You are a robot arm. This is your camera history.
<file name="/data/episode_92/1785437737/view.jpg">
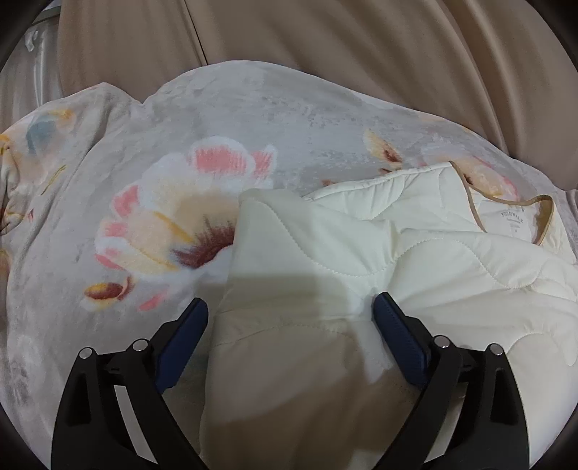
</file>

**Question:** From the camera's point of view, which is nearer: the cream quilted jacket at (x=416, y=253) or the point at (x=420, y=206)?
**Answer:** the cream quilted jacket at (x=416, y=253)

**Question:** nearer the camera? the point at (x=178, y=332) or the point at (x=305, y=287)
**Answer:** the point at (x=178, y=332)

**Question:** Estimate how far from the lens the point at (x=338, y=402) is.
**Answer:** about 2.9 inches

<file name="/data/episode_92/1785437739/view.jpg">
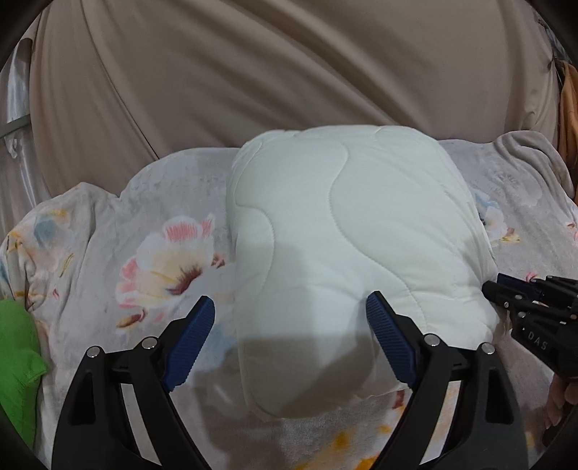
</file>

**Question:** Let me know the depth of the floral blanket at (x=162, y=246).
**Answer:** about 12.0 inches

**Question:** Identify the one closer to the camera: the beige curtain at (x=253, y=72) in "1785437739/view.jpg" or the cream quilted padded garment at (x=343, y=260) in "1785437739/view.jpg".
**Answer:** the cream quilted padded garment

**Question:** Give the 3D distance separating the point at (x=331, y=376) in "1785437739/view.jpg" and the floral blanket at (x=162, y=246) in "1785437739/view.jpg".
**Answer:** about 12.1 inches

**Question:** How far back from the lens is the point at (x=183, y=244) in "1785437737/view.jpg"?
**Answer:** about 6.1 inches

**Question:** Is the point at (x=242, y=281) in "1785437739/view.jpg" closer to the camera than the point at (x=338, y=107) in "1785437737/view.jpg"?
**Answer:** yep

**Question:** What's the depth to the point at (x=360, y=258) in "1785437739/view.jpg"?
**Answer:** about 4.8 inches

